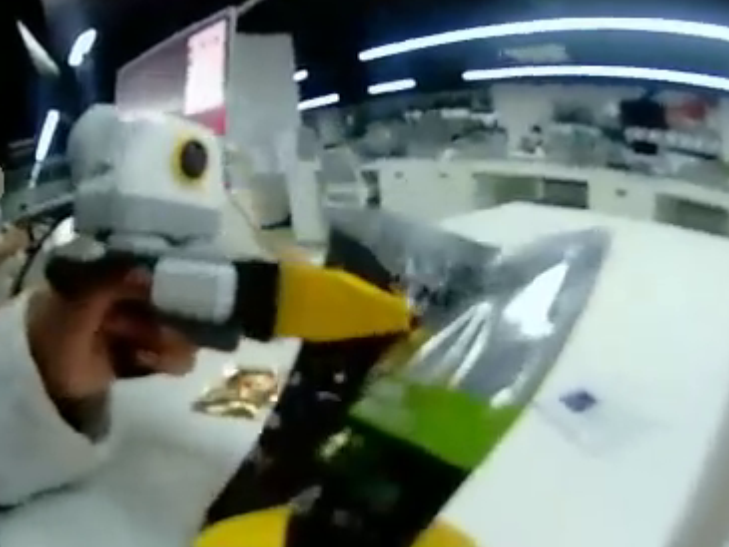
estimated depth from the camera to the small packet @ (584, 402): 24.6cm
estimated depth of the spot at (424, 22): 429.1cm
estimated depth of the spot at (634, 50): 351.1cm
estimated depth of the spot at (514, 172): 258.7cm
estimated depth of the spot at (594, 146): 415.3cm
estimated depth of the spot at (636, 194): 187.2cm
